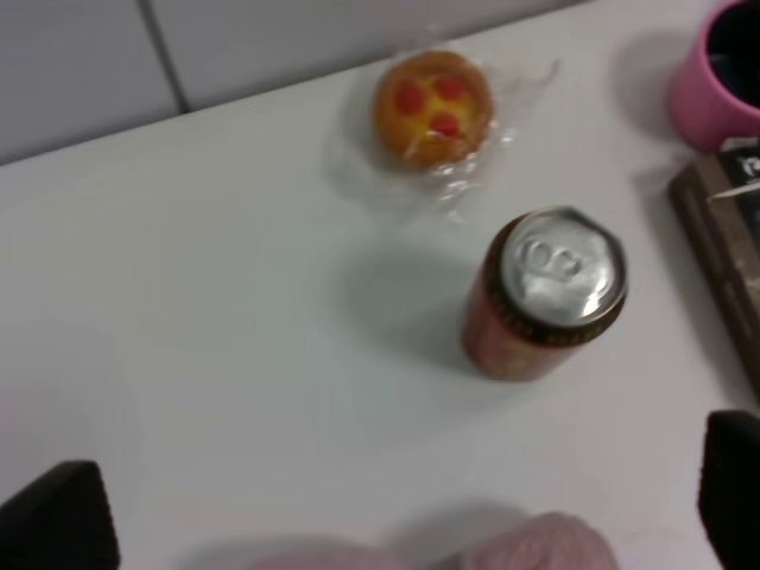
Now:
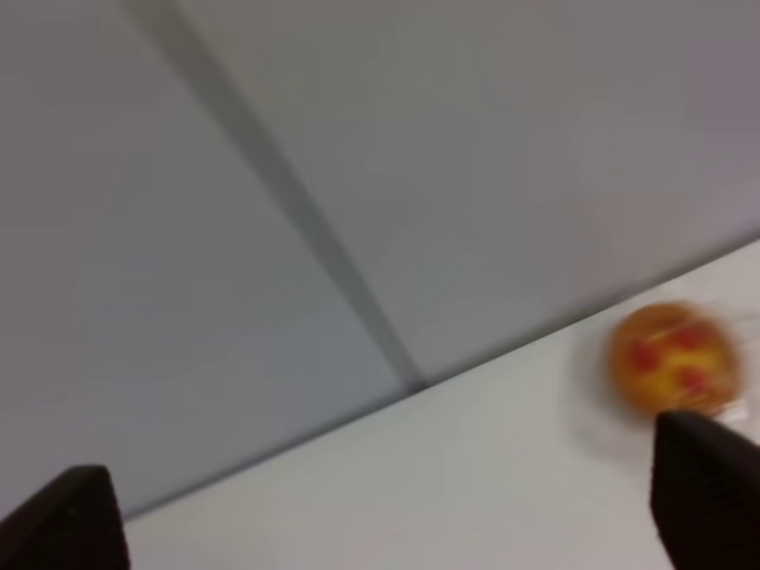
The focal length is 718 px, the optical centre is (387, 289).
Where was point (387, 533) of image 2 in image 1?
[217, 201]
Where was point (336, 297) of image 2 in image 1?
out of view
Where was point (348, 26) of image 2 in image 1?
out of view
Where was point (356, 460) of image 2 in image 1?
[194, 132]
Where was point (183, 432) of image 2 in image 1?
[7, 61]
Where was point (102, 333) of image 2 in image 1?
out of view
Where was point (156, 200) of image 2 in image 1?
out of view
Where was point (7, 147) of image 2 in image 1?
out of view
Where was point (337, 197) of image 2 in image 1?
out of view
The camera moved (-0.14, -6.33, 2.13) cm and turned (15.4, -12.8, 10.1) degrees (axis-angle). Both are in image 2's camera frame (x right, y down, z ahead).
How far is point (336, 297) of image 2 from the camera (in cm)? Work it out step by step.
Match in image 1: out of view, so can't triangulate
Depth ≈ 37.3 cm
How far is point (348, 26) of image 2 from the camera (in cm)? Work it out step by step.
Match in image 1: out of view, so can't triangulate
Depth ≈ 25.5 cm
